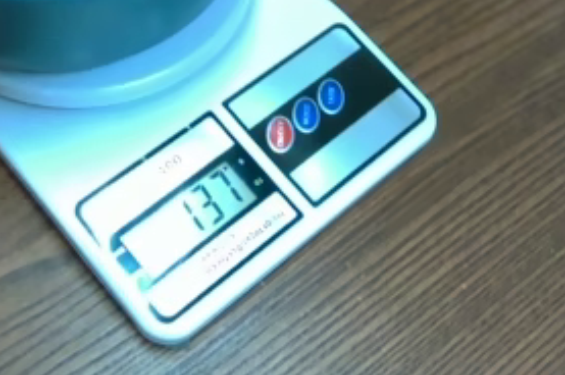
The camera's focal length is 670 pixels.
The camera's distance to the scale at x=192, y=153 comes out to 0.254 m.
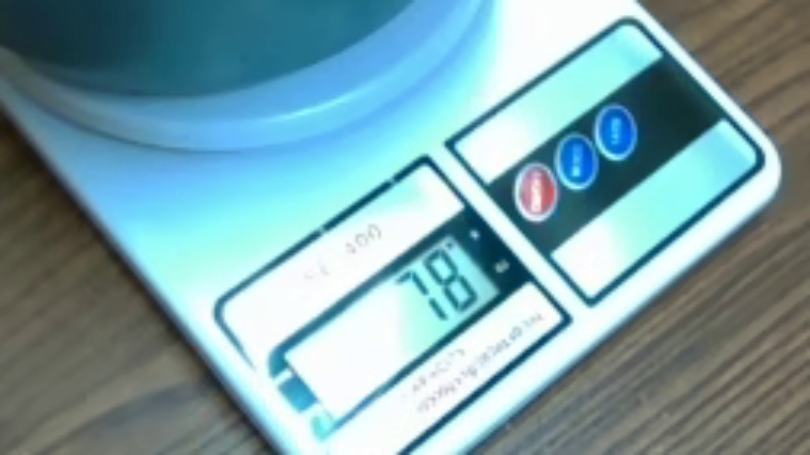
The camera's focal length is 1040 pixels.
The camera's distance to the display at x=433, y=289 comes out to 0.250 m.
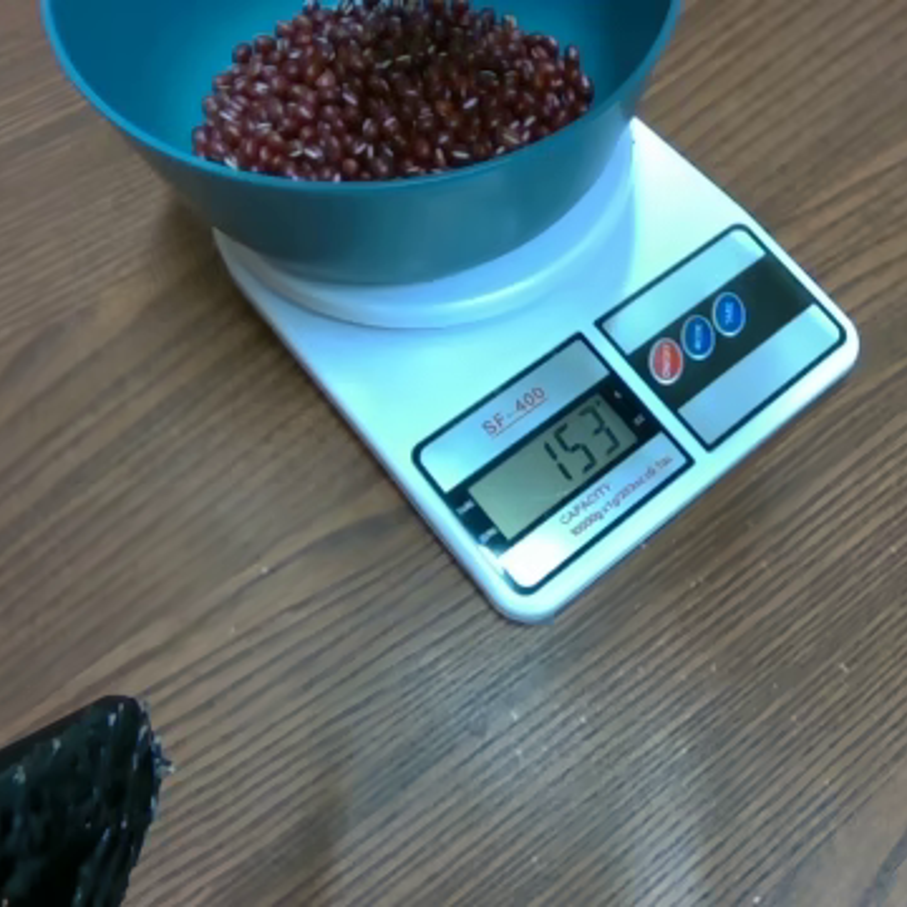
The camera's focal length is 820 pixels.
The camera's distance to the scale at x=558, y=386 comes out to 0.254 m.
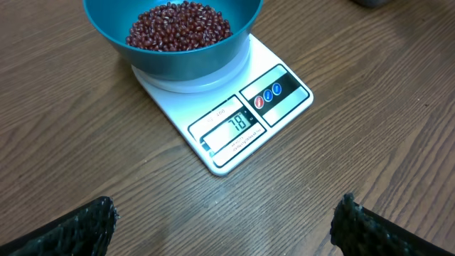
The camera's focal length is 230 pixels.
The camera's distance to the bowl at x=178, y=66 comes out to 0.200 m.
